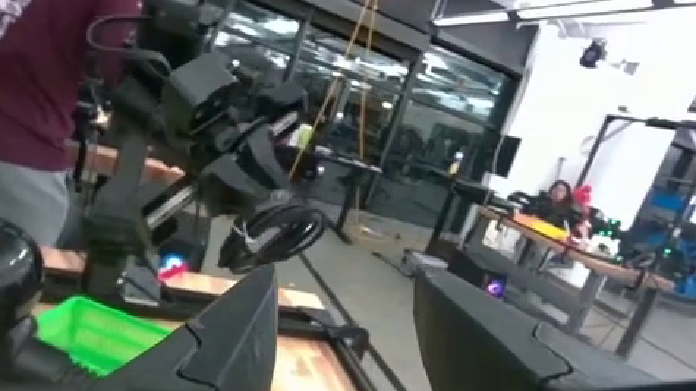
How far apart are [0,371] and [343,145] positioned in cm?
491.2

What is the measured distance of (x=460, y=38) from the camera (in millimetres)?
5053

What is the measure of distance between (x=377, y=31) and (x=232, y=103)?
4.73 metres

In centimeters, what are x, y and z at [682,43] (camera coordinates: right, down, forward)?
(293.6, -134.2, 444.9)

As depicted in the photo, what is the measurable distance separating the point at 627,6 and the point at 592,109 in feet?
6.94

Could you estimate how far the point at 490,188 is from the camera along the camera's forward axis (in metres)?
4.03

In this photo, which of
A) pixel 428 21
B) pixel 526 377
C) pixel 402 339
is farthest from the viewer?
pixel 428 21

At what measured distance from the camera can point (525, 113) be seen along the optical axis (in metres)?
5.20

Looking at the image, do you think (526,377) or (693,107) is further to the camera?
(693,107)

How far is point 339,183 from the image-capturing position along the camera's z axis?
16.826 feet

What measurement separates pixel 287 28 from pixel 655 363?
4182 millimetres

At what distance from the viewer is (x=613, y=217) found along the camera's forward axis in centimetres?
347.1

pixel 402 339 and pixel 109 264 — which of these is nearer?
pixel 109 264

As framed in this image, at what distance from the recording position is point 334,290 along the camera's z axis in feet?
11.01

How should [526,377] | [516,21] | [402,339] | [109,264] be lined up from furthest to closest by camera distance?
1. [516,21]
2. [402,339]
3. [109,264]
4. [526,377]

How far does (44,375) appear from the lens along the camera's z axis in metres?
0.19

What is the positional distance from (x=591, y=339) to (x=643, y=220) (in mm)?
1278

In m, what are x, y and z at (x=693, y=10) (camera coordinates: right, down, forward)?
(1.912, -1.023, 2.810)

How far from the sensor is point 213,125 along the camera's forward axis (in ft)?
1.23

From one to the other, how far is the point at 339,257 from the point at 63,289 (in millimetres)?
3582

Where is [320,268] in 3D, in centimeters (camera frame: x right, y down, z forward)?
(-22.3, 56.9, 370.0)

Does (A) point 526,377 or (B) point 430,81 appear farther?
(B) point 430,81

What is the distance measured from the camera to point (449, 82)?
5168 mm
